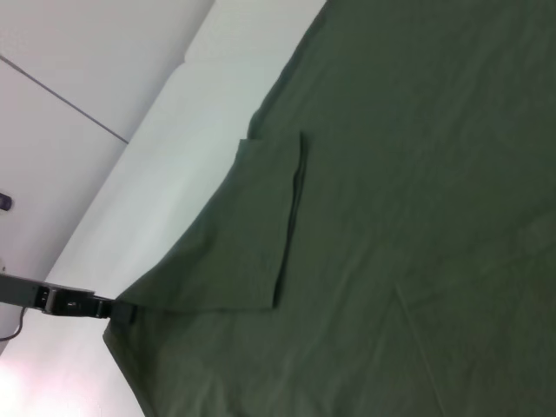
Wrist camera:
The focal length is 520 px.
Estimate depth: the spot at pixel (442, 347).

About 12.4 in

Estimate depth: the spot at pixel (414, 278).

About 13.7 in

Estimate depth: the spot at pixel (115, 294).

About 24.6 in

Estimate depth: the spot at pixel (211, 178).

About 23.9 in

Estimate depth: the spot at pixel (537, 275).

About 11.7 in

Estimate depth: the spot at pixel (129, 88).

About 33.6 in

